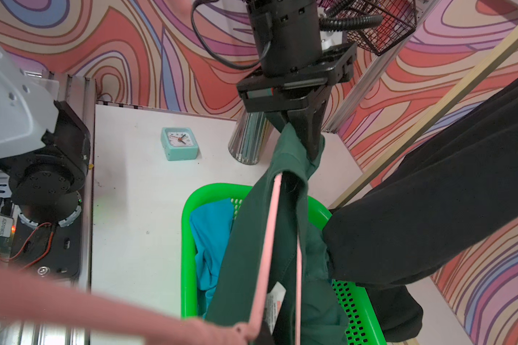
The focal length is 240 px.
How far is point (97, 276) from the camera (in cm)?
32.8
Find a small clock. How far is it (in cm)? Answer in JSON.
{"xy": [178, 140], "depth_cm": 48.8}
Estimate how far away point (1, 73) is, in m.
0.203
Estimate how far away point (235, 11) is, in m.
0.514
